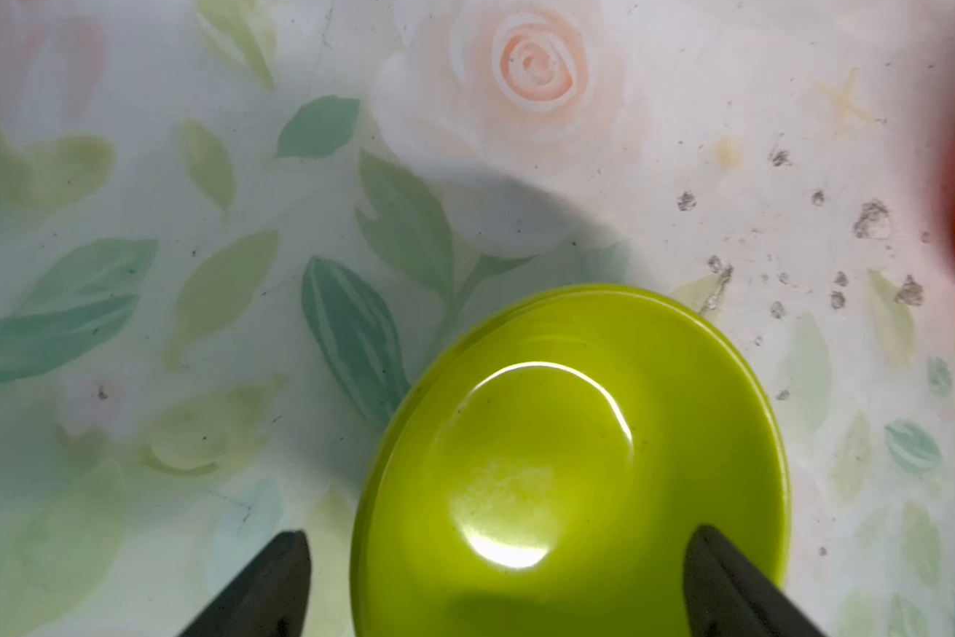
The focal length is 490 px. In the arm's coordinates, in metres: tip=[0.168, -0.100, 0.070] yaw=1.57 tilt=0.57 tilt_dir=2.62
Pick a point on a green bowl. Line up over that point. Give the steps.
Green bowl: pixel (586, 433)
Where the gripper would land: (441, 443)
Offset right in the image: about 0.046 m
Offset up in the image: about -0.001 m
Image right, in the arm's axes = (cos(yaw), sin(yaw)) = (cos(1.57), sin(1.57)) = (0.001, 1.000)
Image up, in the arm's axes = (-sin(yaw), cos(yaw)) = (-1.000, 0.001)
Move = offset right * image right + offset up * image up = 0.046 * (0.001, 1.000) + (-0.001) * (-1.000, 0.001) = (0.001, 0.046) m
Target = tip + move = (0.168, -0.100) + (0.001, 0.046) = (0.169, -0.054) m
Distance to move = sqrt(0.001^2 + 0.046^2) = 0.046 m
Lined up already (within 0.02 m)? 0.046 >= 0.02, so no
